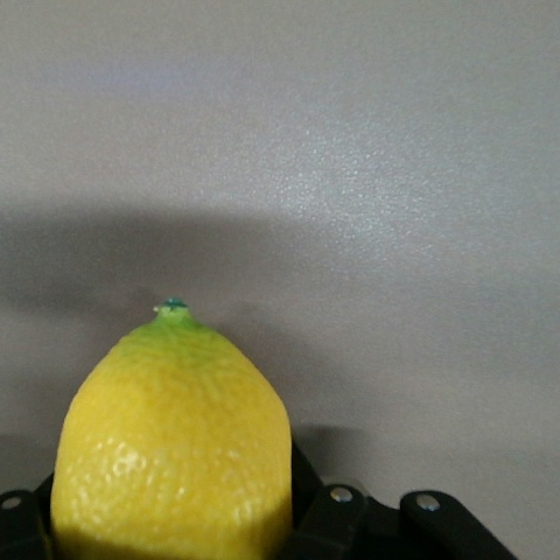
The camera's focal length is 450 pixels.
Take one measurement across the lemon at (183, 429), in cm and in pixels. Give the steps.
True span ≈ 5.4 cm
Opposite edges: (62, 429), (289, 429)
Span in the image = 289 - 62 = 227 px
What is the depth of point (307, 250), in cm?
14.2
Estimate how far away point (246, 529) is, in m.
0.090
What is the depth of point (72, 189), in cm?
14.1
